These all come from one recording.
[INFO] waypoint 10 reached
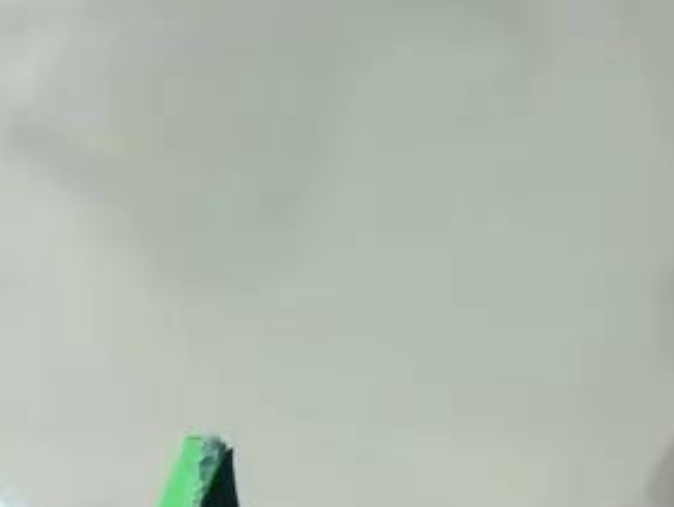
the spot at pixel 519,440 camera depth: 361 millimeters
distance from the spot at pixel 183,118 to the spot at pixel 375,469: 189 millimeters
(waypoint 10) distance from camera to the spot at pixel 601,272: 357 millimeters
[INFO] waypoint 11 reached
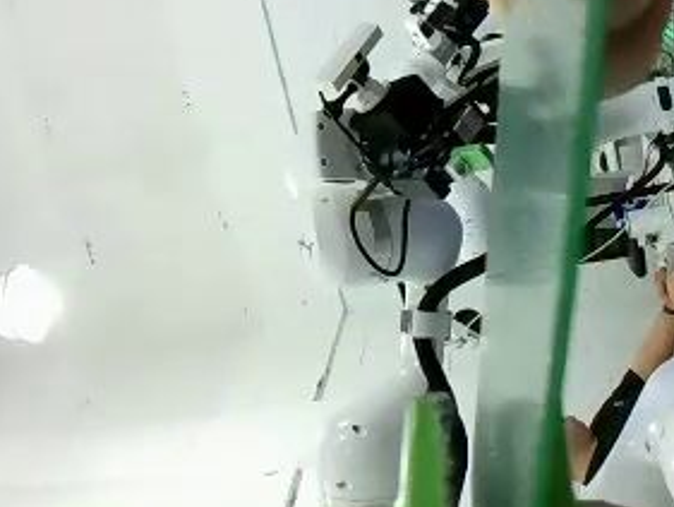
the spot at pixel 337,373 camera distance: 4864 millimeters
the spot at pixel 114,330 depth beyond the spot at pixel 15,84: 709 millimeters
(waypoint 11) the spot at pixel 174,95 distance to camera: 4685 millimeters
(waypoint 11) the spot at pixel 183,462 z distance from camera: 4036 millimeters
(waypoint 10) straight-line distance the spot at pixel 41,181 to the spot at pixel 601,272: 282 millimeters
